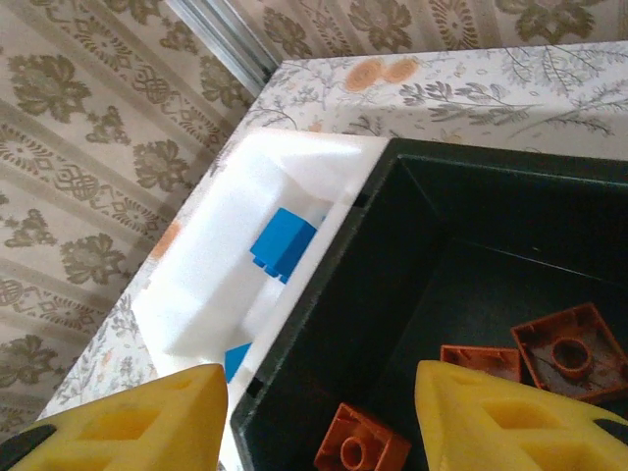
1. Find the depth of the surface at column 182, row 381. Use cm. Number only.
8
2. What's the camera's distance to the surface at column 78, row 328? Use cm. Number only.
47
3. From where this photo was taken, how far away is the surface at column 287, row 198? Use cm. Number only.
29
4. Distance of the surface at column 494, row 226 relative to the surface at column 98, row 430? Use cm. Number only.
17
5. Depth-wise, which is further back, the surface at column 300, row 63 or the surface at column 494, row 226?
surface at column 300, row 63
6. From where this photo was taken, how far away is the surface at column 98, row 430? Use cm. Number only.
6
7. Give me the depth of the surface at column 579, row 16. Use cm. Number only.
24
